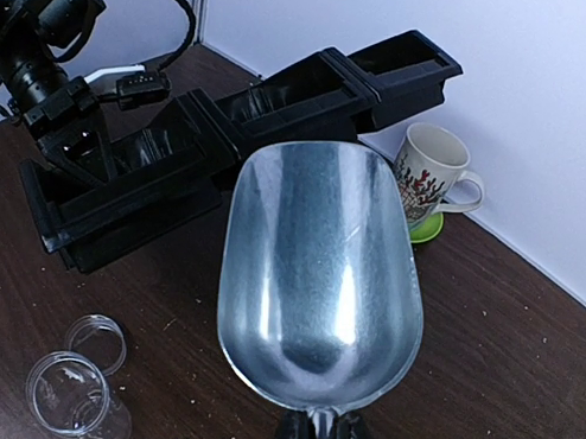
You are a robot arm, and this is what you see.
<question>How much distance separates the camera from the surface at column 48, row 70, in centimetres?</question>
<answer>31.2 centimetres</answer>
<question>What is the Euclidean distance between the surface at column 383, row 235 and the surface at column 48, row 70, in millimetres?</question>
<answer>349 millimetres</answer>
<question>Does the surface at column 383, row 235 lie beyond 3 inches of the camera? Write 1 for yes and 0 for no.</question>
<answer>1</answer>
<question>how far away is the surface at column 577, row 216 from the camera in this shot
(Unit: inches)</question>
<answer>20.6 inches</answer>
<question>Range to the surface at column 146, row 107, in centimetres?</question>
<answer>65.1 centimetres</answer>
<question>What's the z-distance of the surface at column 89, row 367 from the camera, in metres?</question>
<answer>0.267 metres</answer>
